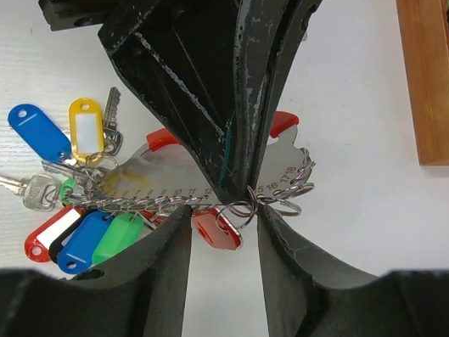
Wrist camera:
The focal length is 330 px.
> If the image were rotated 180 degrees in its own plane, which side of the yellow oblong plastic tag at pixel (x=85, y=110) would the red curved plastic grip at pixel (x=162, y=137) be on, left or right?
left
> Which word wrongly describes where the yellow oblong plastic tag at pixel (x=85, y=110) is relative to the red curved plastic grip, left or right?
right
